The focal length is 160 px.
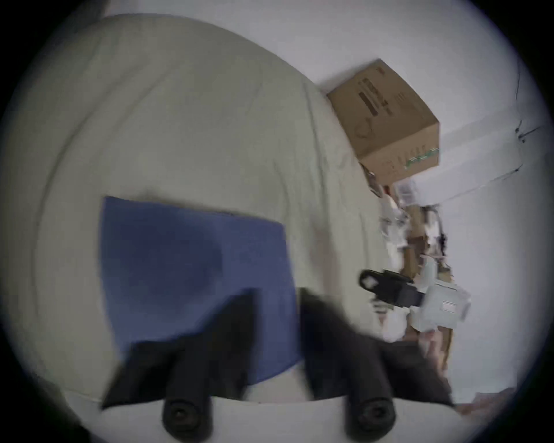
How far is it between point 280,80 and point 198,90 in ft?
1.344

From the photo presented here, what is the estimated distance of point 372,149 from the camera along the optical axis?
0.689 m

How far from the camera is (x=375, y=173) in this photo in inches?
33.70

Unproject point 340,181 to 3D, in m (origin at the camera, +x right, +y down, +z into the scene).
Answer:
(0.202, -0.130, 0.490)

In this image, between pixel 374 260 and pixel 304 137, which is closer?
pixel 304 137

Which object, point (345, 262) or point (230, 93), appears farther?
point (345, 262)

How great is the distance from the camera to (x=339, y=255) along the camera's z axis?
1.194ft

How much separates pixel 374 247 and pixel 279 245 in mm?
503

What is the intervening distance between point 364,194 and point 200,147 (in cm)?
66.2

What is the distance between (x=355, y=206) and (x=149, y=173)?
0.560 meters

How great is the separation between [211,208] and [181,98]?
209mm

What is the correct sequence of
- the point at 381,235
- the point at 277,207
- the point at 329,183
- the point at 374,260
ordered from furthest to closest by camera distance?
the point at 381,235 → the point at 374,260 → the point at 329,183 → the point at 277,207

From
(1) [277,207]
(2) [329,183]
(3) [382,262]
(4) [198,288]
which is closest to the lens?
(4) [198,288]

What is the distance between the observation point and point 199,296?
0.146 m

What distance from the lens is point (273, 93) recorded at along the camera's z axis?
1.288ft

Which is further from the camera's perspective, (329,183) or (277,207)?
(329,183)

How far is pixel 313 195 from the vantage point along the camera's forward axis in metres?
0.357

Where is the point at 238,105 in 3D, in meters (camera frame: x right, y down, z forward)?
(-0.080, -0.242, 0.280)

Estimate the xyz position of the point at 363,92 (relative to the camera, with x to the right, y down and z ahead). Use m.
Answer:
(0.520, -0.782, 0.692)

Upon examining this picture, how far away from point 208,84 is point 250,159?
0.205 m

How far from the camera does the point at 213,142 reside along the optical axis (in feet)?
0.729

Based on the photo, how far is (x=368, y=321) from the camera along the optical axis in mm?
399

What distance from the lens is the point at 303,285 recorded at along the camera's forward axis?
0.264m
